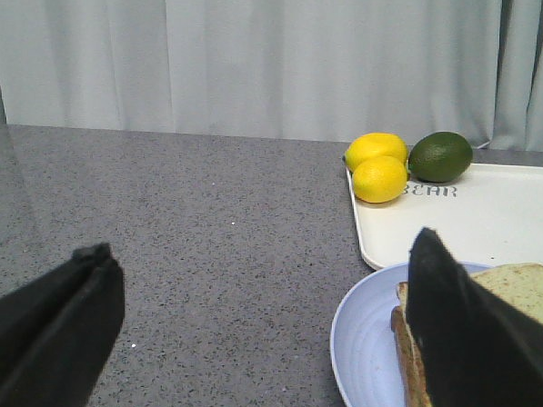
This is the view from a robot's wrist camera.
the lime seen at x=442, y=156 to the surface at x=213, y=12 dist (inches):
15.5
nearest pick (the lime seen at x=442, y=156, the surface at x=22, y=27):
lime seen at x=442, y=156
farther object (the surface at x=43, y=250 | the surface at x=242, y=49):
surface at x=242, y=49
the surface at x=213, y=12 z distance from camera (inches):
26.0
